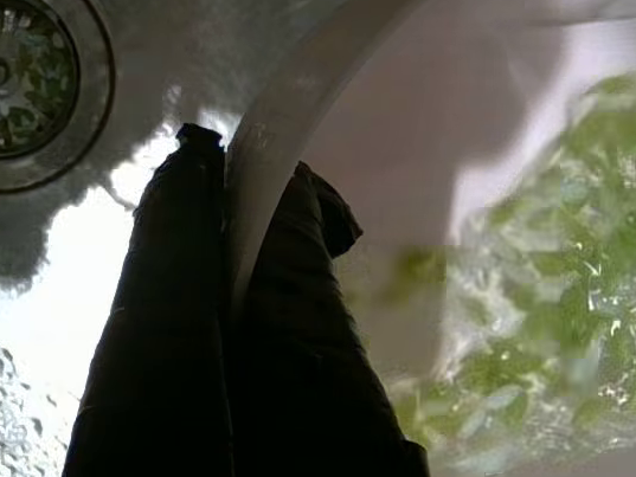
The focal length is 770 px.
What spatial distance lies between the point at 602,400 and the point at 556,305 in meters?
0.024

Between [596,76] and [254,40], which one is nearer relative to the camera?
[596,76]

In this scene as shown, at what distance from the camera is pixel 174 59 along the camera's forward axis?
1.273 feet

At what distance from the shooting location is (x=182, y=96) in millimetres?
395

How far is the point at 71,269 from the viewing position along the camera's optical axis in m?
0.401

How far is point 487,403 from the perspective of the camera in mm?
184

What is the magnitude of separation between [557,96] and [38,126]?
277 millimetres

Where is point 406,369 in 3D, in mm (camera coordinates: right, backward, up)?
(19, -179, -29)

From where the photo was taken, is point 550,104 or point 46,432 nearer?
point 550,104

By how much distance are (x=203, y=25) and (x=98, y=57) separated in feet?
0.182

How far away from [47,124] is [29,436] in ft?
0.588

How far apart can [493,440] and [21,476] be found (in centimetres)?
33.0

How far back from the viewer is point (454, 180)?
0.176 meters

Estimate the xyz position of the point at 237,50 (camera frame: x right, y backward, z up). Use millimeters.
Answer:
(-42, -397, 97)

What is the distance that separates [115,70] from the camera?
38.0 centimetres

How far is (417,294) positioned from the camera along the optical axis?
179 millimetres

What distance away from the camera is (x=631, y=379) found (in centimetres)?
18.9

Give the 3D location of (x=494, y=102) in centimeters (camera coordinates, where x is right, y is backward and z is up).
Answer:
(3.6, -17.4, 2.9)

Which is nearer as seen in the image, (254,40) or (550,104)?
(550,104)

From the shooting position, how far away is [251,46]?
39.9cm

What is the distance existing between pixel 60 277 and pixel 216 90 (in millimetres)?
130
